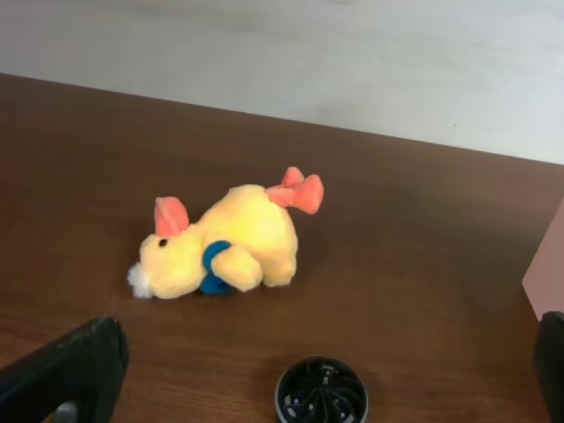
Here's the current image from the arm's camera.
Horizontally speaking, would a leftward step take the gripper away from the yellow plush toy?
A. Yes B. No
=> B.
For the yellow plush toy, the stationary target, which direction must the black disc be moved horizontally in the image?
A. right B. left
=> B.
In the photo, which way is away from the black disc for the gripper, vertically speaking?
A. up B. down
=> A.
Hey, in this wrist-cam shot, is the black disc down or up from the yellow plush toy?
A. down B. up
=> A.
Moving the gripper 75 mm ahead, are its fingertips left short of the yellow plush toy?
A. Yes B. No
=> A.
